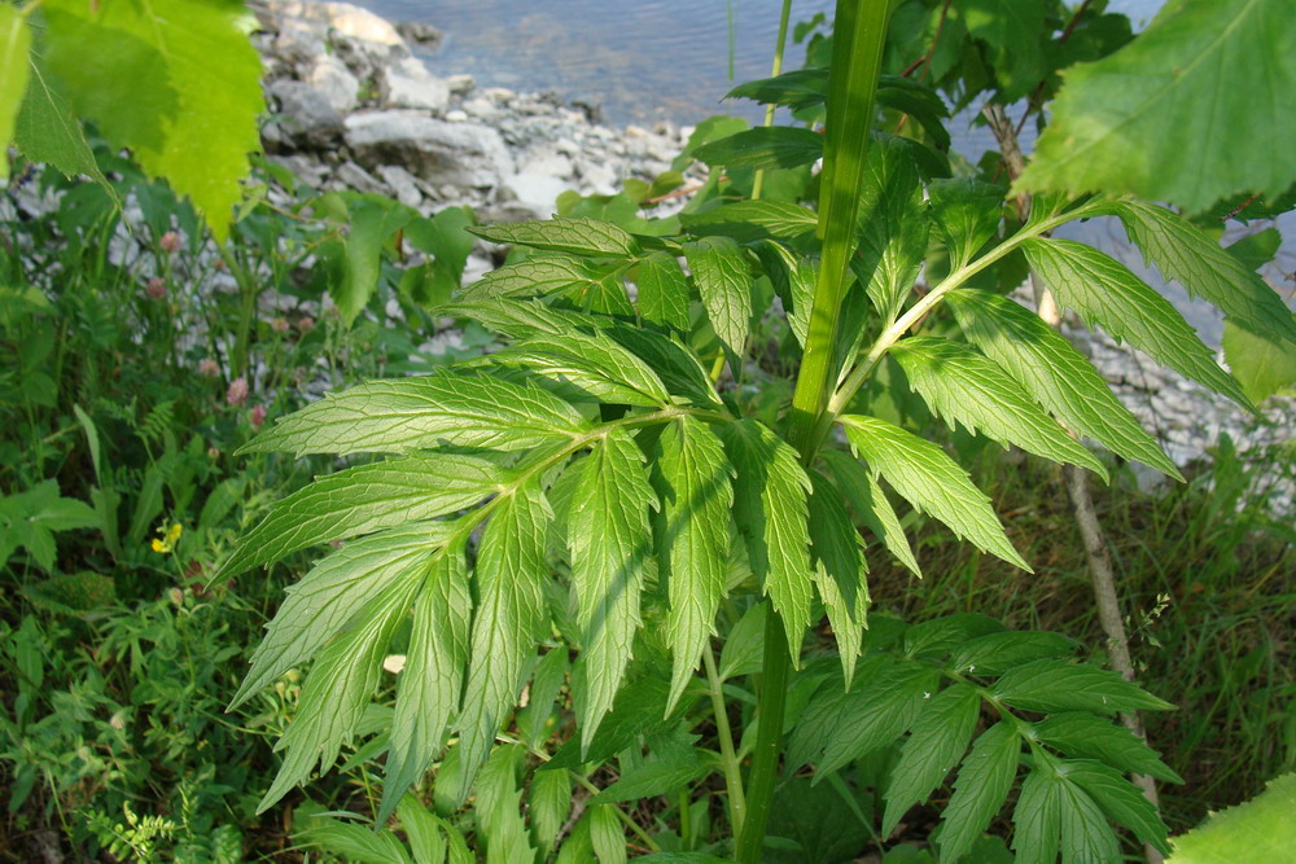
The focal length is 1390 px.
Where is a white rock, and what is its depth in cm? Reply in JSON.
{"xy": [430, 148], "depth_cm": 325.3}
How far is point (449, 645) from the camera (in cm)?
77.2
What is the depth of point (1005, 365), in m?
0.873
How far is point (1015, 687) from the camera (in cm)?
96.9
